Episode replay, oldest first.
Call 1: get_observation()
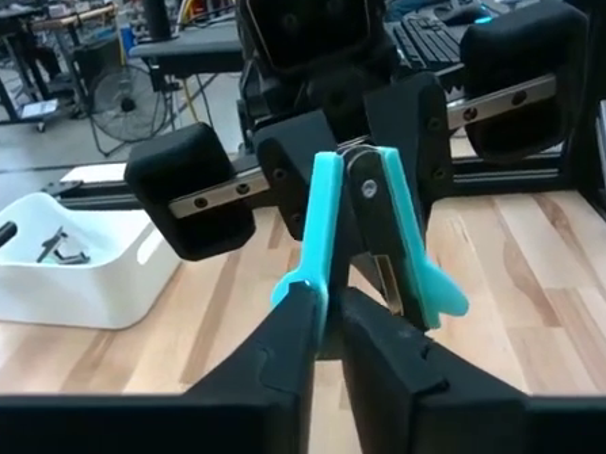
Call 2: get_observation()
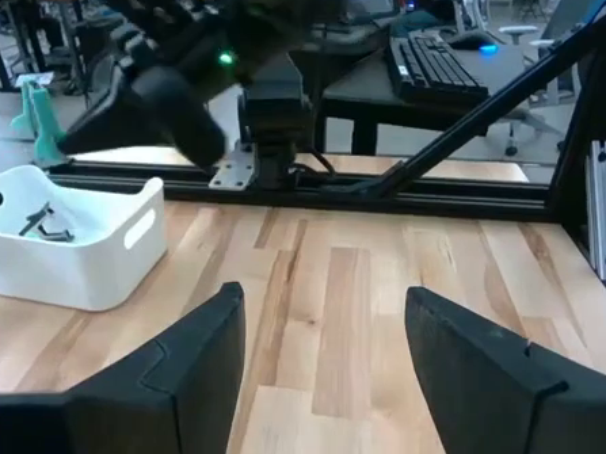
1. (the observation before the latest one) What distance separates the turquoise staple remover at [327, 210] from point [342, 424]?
0.24 meters
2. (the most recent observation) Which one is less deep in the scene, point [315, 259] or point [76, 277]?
Point [76, 277]
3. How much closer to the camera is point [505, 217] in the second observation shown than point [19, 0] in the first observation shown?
3.04 meters
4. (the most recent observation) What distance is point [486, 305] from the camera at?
0.42 meters
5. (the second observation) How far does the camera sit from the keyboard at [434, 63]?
0.87 meters
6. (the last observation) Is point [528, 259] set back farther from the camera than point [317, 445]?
Yes
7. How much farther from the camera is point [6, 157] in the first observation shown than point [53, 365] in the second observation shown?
2.98 meters
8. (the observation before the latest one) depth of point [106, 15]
3.73 meters
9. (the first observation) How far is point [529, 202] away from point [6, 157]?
3.86 meters
